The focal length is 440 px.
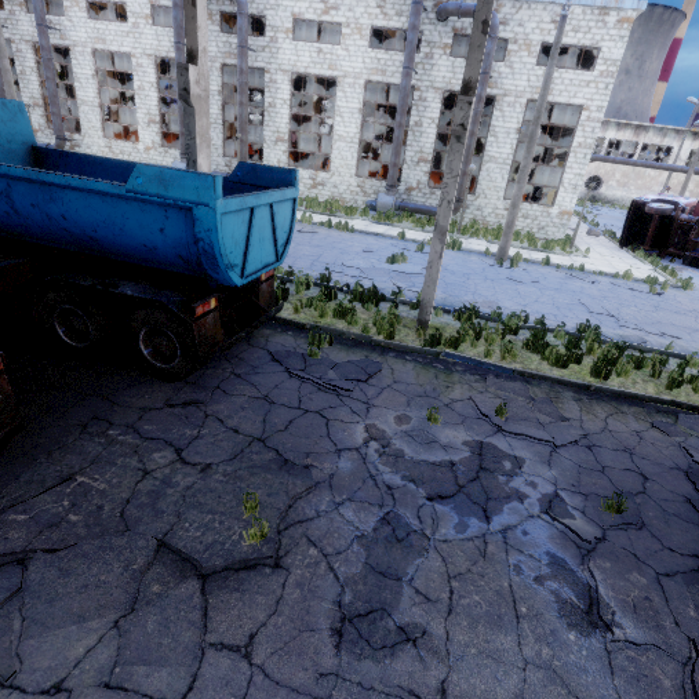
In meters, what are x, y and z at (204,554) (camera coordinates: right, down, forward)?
(-1.41, 2.01, 4.34)

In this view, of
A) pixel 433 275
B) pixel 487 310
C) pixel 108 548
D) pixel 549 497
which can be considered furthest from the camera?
pixel 487 310

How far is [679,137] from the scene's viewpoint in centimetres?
5416

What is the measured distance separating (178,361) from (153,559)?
3319mm

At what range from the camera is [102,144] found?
103 feet

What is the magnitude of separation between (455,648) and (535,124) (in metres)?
17.8

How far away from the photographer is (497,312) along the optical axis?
11572 mm

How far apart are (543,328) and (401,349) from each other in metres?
4.43

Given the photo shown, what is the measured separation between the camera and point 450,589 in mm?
4341

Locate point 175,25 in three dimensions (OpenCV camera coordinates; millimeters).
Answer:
(-9801, -18363, 25806)

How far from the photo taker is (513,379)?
28.5 feet

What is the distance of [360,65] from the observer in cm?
2507

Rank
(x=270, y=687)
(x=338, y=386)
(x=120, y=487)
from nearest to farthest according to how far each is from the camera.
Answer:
(x=270, y=687)
(x=120, y=487)
(x=338, y=386)

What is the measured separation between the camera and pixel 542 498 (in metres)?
5.66

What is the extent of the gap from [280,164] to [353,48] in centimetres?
768

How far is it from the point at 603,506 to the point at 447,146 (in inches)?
1668

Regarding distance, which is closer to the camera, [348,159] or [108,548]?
[108,548]

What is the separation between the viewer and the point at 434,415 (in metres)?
6.92

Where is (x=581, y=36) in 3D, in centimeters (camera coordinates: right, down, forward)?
(1159, -1559, 2183)

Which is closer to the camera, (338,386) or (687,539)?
(687,539)

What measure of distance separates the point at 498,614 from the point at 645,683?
128 centimetres

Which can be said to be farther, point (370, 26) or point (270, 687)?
point (370, 26)

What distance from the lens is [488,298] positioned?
13.5m
